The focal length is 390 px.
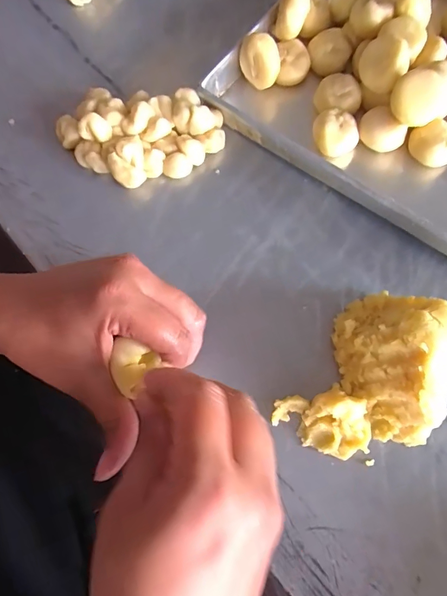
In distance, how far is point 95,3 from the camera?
1.416 feet

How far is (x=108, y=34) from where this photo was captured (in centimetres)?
41.4

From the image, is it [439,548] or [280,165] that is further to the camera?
[280,165]

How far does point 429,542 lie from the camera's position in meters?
0.235

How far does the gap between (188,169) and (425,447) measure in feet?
0.935

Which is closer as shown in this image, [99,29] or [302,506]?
[302,506]

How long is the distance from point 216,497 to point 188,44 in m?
0.404

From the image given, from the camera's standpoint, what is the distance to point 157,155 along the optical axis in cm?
33.8

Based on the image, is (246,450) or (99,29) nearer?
(246,450)

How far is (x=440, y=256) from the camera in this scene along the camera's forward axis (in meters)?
0.308

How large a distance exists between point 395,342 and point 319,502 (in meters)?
0.118

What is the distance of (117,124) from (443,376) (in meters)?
0.312

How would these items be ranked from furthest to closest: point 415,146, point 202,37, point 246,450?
point 202,37 → point 415,146 → point 246,450

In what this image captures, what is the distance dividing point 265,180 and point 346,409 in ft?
0.675

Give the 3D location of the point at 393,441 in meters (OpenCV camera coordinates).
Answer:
(0.117, 0.099, 0.258)

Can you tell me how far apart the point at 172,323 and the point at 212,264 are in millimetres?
98

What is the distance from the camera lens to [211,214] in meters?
0.333

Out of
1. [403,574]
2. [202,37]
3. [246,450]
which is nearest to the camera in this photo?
[246,450]

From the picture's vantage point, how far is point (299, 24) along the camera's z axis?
1.184 feet

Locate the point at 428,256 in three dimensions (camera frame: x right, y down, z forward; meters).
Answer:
(0.165, -0.033, 0.310)

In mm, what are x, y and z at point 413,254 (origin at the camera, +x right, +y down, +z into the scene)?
(154, -35, 311)

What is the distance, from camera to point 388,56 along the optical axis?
32.1 cm

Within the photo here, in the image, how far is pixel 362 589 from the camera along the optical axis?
0.229 meters
